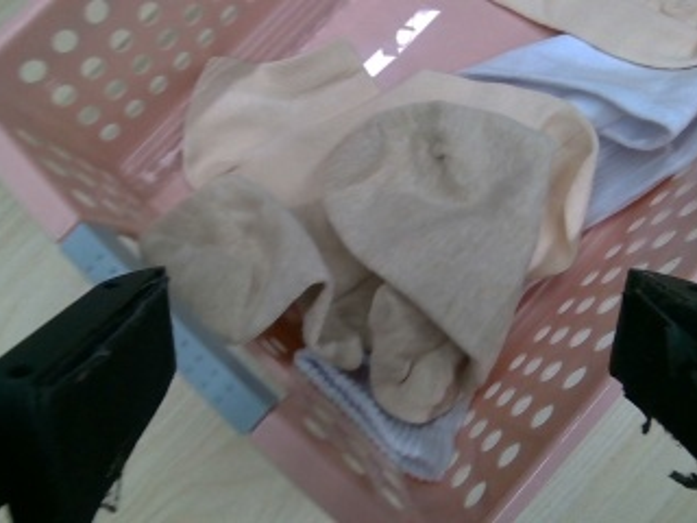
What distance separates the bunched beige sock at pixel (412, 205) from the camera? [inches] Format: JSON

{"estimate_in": 7.0}

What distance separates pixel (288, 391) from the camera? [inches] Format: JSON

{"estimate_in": 5.9}

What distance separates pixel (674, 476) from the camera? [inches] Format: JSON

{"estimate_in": 7.9}

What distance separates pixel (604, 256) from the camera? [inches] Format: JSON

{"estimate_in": 7.7}

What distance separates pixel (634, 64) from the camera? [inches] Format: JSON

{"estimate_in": 8.5}

